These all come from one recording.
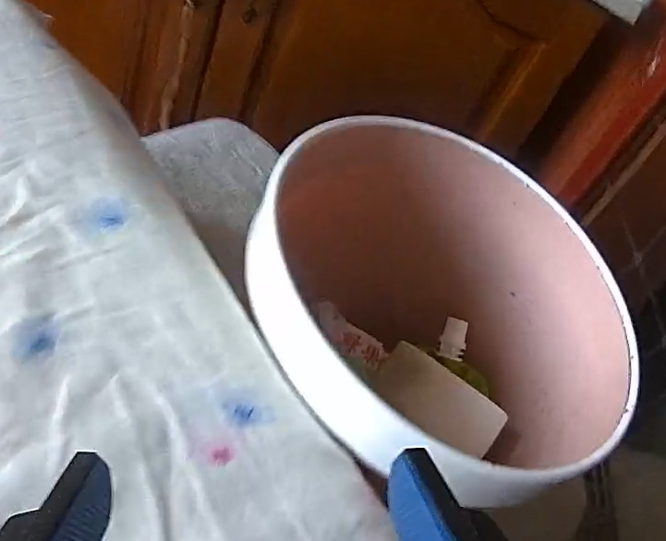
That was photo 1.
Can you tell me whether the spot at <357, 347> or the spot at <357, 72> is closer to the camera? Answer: The spot at <357, 347>
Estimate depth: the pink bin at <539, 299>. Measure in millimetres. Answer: 337 mm
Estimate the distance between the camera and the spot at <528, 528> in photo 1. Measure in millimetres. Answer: 447 mm
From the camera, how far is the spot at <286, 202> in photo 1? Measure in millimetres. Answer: 279 mm
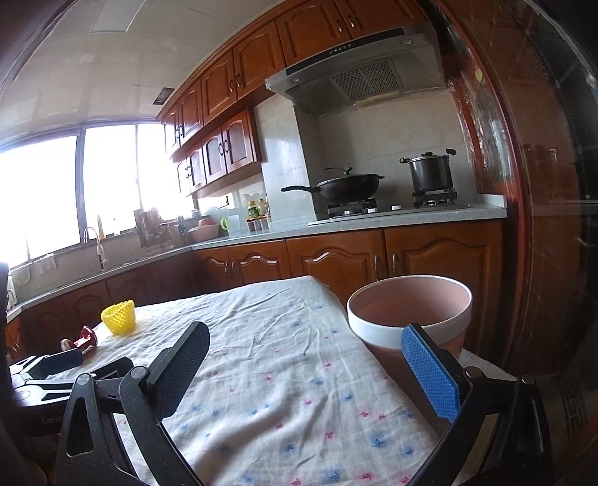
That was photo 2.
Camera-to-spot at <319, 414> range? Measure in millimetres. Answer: 170 mm
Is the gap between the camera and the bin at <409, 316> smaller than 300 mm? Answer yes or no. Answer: No
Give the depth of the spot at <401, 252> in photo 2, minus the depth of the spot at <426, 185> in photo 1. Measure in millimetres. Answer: 448 mm
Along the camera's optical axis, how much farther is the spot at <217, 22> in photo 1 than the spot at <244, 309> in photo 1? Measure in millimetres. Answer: 435 mm
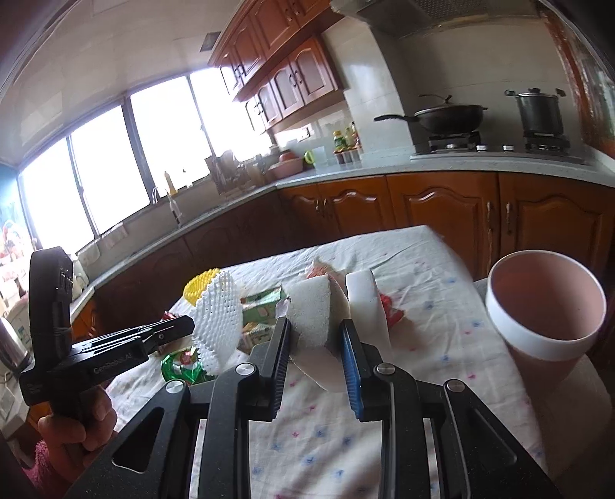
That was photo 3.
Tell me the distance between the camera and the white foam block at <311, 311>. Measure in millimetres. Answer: 119 mm
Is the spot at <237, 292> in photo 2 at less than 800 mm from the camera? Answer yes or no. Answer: Yes
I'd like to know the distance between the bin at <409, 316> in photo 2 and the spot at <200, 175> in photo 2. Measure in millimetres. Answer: 1918 mm
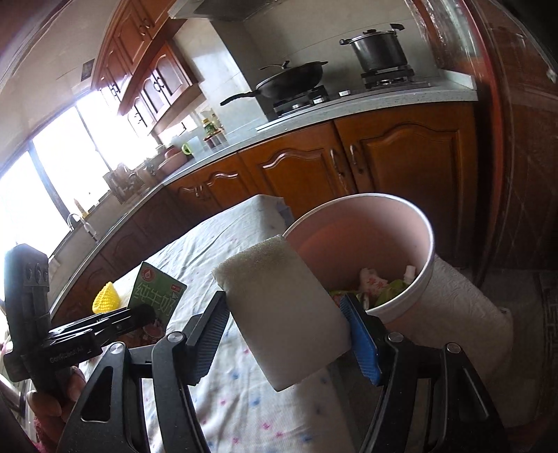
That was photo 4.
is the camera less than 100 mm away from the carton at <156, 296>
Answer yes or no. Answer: No
